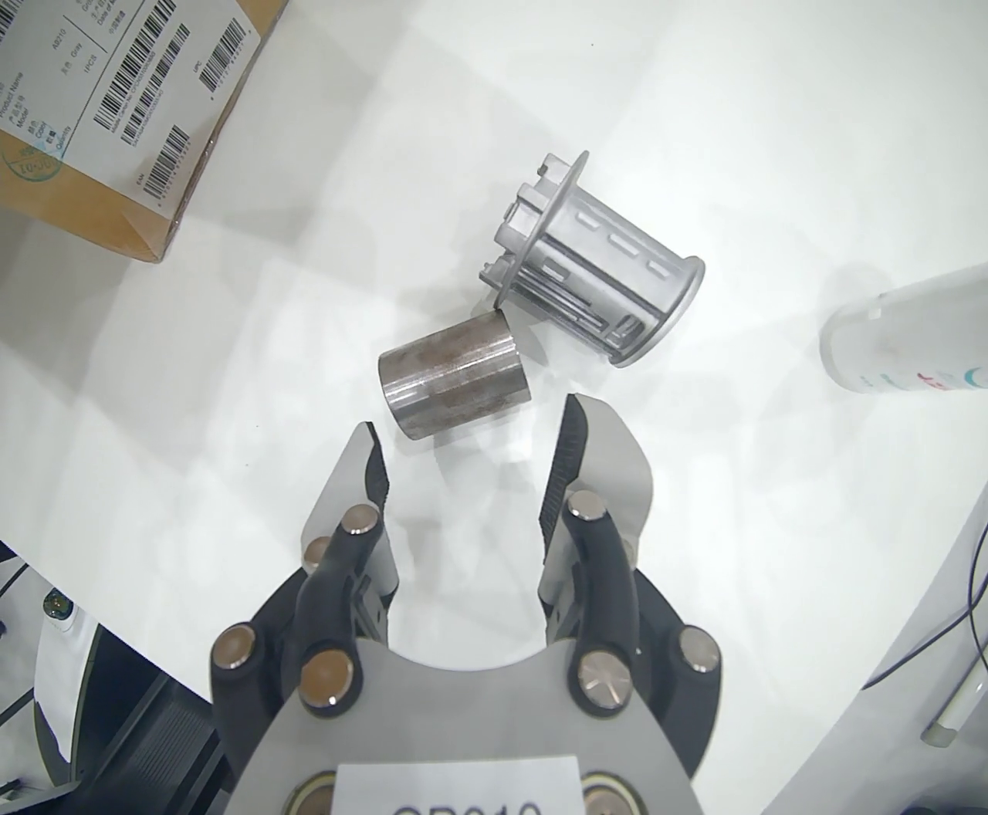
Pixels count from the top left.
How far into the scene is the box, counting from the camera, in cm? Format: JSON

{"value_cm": 13.1}

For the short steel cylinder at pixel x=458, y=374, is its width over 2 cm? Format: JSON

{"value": true}

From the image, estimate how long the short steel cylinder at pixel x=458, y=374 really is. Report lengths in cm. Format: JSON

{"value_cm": 5.1}

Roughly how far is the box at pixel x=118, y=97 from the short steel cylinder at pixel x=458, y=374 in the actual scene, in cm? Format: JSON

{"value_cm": 17.7}

